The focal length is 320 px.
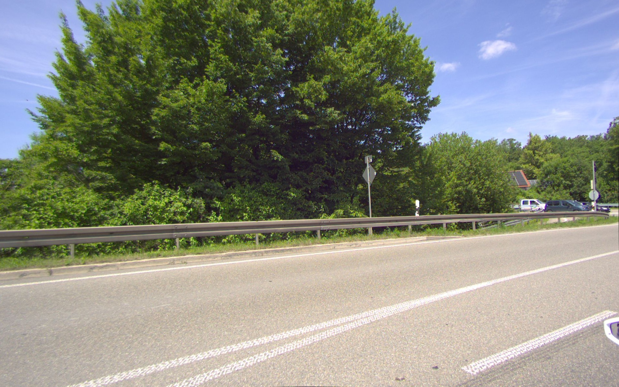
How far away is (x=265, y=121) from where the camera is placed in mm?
11375

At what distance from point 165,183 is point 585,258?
12.8 m

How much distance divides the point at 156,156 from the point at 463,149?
77.0 feet

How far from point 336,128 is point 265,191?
448 centimetres

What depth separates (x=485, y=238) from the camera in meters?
11.0

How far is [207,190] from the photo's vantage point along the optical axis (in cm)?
1043

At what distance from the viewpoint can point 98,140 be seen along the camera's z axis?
9.56 m

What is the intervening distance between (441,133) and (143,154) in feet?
85.7

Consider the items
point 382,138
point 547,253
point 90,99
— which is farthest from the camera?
point 382,138

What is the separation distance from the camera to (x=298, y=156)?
1242 cm

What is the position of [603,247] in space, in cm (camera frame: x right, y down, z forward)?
(853, 146, 928)

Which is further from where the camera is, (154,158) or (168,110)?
(154,158)

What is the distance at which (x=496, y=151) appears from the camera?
26.6 metres

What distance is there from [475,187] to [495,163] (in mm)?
3833

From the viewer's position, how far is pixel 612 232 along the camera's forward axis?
13046 mm

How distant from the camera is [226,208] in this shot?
34.8 ft

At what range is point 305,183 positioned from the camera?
1201 centimetres

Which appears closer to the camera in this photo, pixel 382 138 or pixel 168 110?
pixel 168 110

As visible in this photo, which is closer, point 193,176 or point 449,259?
point 449,259

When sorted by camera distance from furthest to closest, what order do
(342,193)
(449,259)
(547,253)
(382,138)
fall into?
(382,138) > (342,193) > (547,253) > (449,259)

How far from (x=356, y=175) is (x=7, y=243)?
11.4m

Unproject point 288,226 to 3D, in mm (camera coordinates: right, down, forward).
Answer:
(-652, 811, 8699)

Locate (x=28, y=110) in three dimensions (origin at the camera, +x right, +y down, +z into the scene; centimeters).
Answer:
(-811, -236, 910)
